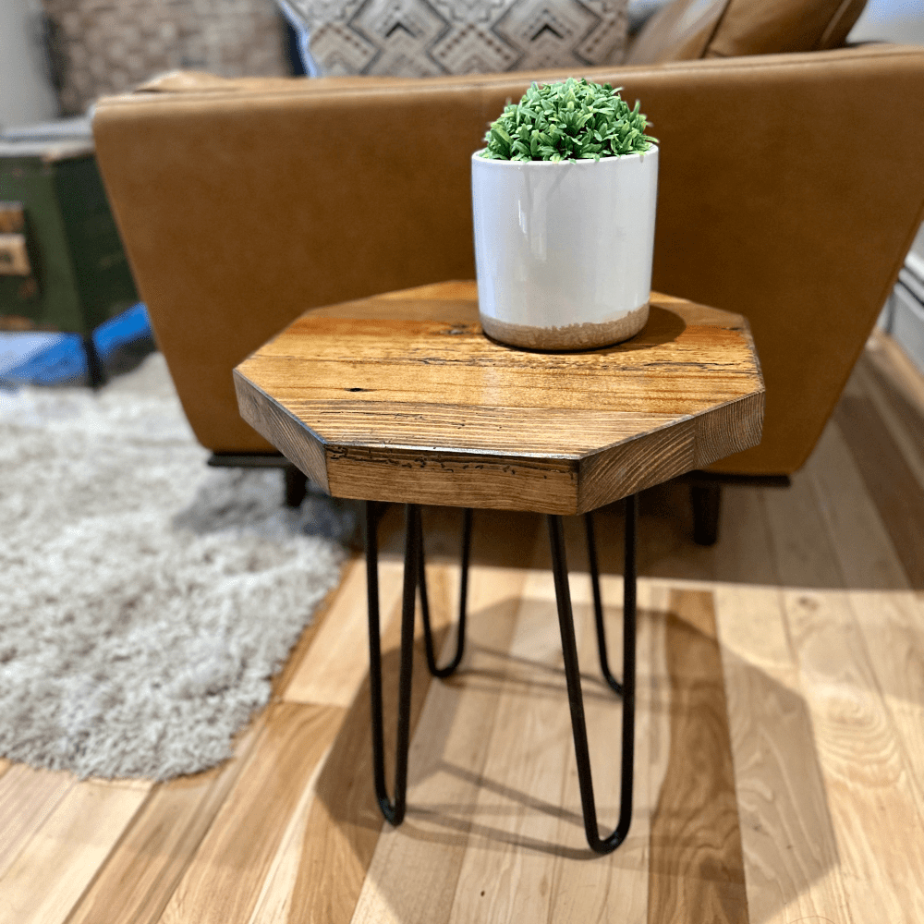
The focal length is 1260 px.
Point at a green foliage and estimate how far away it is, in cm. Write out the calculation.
Pixel: (568, 124)
Edges: (489, 129), (648, 122)
Span in the image = √((648 − 489)² + (129 − 122)²) = 159 px
Actual span ≈ 12.7 cm
Distance = focal length × actual span / span in the image = 1260 × 12.7 / 159 = 100.6 cm
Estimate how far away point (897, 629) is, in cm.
144.6
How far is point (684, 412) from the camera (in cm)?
94.3
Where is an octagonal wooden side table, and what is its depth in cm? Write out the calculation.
Pixel: (497, 448)
Edges: (243, 416), (756, 443)
Span in the image = √((756 − 243)² + (443 − 416)²) = 514 px
Actual span ≈ 40.3 cm
Distance = focal length × actual span / span in the image = 1260 × 40.3 / 514 = 98.8 cm
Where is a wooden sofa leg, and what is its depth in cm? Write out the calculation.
Pixel: (705, 511)
Edges: (705, 544), (706, 481)
Span in the image = √((706 − 705)² + (544 − 481)²) = 63 px
Actual span ≈ 8.1 cm
Distance = focal length × actual span / span in the image = 1260 × 8.1 / 63 = 162.0 cm
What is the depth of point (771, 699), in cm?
134.6
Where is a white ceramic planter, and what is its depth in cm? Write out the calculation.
Pixel: (564, 249)
Edges: (536, 348), (589, 160)
Span in the image = √((589 − 536)² + (348 − 160)²) = 195 px
Actual span ≈ 15.9 cm
Distance = focal length × actual span / span in the image = 1260 × 15.9 / 195 = 102.7 cm
